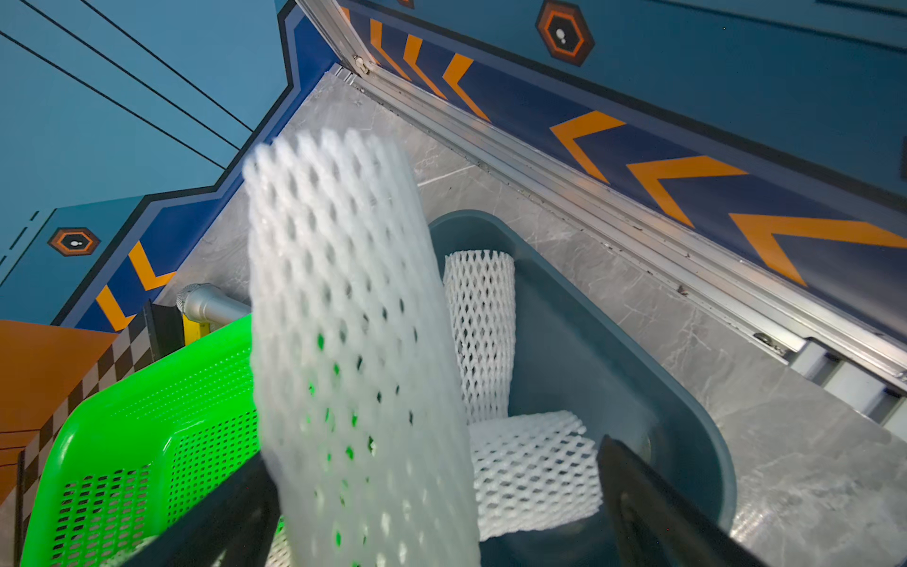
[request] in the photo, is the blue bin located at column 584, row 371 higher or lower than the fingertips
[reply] Higher.
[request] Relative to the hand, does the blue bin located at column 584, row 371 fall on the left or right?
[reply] Right.
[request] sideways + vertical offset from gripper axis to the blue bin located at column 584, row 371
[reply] 10.7 centimetres to the right, then 8.2 centimetres down.
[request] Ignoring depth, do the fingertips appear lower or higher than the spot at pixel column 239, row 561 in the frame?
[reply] Higher.
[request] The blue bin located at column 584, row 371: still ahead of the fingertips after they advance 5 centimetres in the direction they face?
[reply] Yes.
